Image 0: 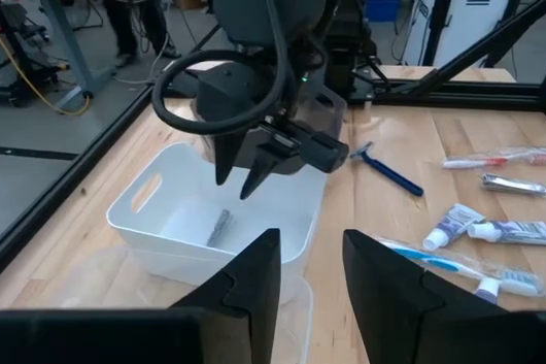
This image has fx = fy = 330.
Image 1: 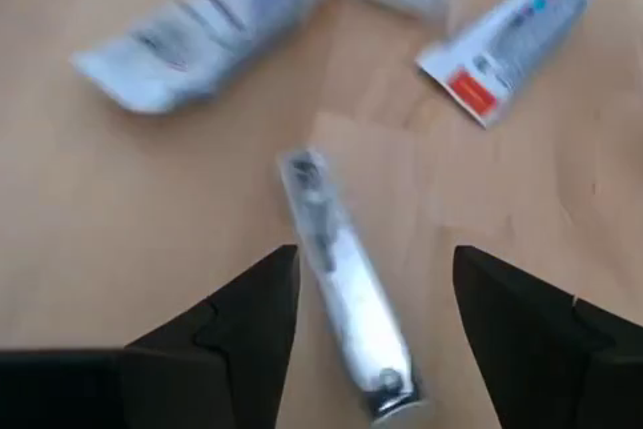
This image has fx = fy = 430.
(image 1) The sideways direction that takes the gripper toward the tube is left.
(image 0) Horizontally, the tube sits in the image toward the right.
